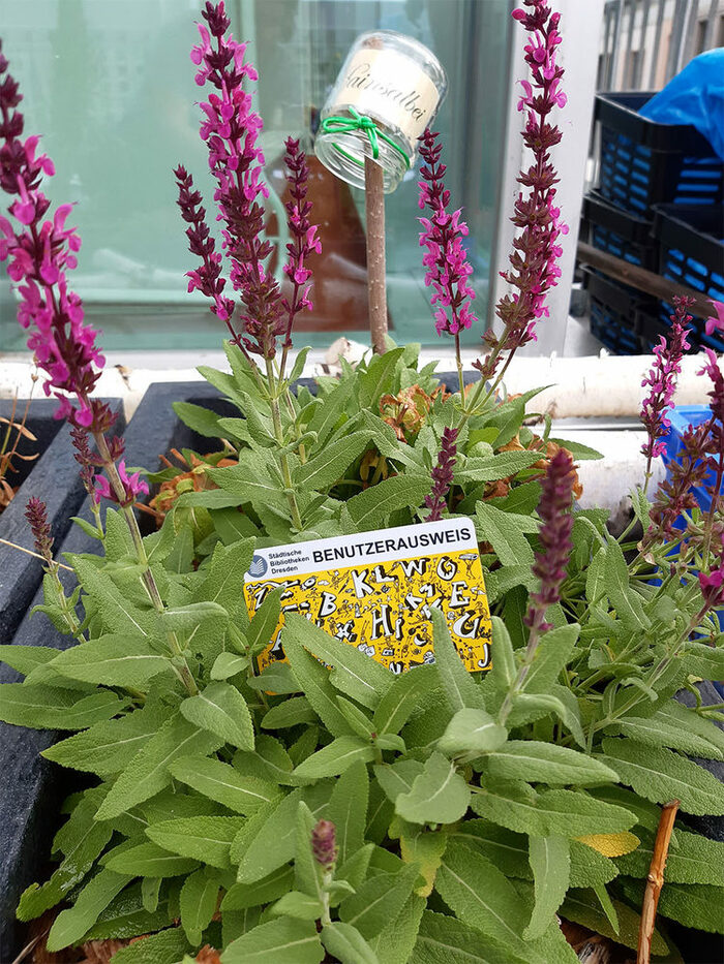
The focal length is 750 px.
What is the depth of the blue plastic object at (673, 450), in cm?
40.2
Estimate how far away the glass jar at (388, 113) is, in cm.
32.3
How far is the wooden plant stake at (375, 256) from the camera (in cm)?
37.2
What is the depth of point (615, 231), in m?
0.83
